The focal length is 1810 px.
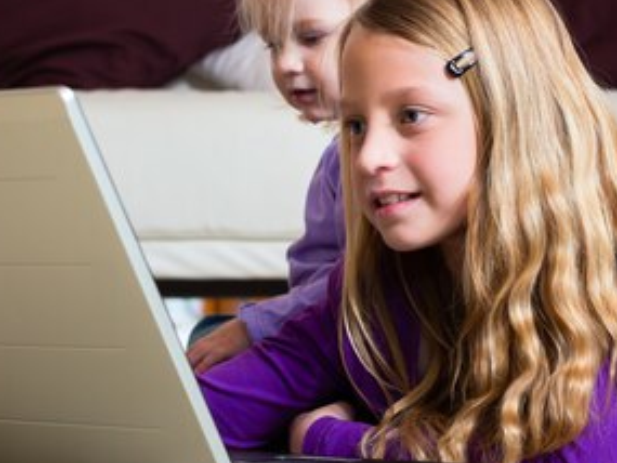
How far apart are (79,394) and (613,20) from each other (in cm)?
207

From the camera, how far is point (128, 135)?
255 cm

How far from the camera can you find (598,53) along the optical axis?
292 cm

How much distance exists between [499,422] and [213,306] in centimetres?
305

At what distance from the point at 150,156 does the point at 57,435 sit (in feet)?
4.84

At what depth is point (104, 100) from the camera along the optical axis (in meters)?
2.63

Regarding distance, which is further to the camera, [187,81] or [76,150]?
[187,81]

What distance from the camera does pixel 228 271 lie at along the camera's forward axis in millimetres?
2553

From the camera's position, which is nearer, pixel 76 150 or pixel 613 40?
pixel 76 150

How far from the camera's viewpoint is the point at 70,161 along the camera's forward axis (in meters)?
0.91

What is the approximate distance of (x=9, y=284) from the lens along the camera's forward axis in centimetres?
100

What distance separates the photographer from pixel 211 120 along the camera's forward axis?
2540 mm

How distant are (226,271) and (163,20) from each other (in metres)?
0.59

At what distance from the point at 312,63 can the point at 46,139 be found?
2.91 feet

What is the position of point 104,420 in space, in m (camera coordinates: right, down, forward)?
(-0.12, 0.11, 1.05)

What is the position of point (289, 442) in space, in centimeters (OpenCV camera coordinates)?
(-2, 18, 153)

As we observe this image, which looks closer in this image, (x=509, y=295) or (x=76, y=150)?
(x=76, y=150)

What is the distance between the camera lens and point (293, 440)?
1450mm

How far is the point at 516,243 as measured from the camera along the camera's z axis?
52.3 inches

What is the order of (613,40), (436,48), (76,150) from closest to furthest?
(76,150), (436,48), (613,40)

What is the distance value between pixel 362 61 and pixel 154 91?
146 centimetres

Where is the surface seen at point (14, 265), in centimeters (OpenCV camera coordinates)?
(-16, 2, 99)

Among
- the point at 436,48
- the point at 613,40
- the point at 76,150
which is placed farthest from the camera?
the point at 613,40
